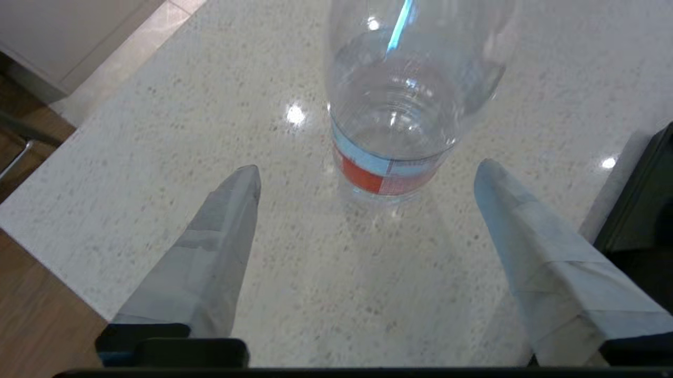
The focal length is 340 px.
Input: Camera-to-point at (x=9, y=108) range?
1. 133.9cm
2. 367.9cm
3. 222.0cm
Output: 1
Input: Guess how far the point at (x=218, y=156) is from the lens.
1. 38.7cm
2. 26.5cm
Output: 2
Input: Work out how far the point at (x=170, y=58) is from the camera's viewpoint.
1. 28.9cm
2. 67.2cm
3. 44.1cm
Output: 1
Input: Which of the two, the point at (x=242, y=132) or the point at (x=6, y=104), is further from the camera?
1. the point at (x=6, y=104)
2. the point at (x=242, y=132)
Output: 1
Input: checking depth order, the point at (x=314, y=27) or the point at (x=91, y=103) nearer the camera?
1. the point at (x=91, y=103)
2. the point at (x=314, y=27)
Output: 2
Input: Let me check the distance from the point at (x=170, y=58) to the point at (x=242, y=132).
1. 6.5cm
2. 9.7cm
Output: 2
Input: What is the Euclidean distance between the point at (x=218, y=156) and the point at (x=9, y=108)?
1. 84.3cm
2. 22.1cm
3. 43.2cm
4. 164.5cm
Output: 4
